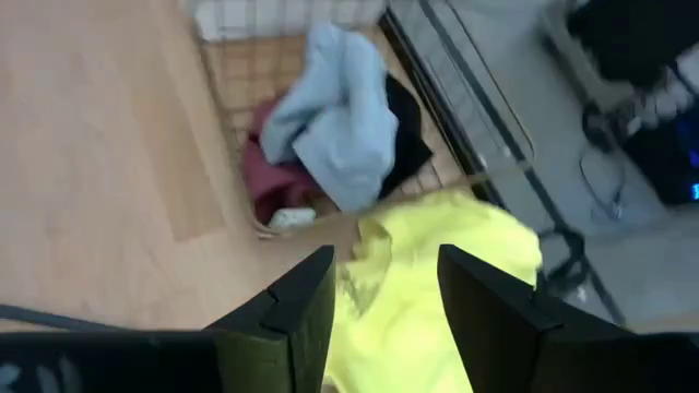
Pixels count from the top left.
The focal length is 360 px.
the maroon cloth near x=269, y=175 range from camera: 320 mm.
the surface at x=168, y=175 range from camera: 354 mm.
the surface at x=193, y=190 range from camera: 356 mm.
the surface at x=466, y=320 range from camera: 83 mm.
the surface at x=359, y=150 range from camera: 290 mm.
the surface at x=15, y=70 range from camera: 348 mm.
